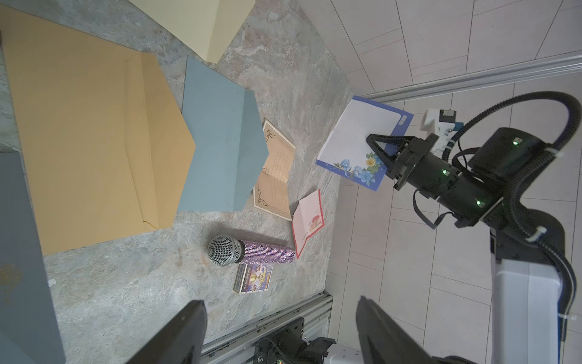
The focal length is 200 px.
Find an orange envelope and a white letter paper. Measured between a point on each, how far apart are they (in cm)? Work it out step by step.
Orange envelope: at (88, 141), depth ~ 22.7 cm
White letter paper: at (352, 139), depth ~ 37.9 cm
Difference in the image plane ~ 35.1 cm
Depth difference = 37.9 - 22.7 = 15.2 cm
Total distance = sqrt(difference in the image plane**2 + depth difference**2) = sqrt(35.1**2 + 15.2**2) = 38.2 cm
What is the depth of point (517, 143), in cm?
27.3
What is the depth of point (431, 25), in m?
0.47
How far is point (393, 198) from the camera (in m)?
0.69
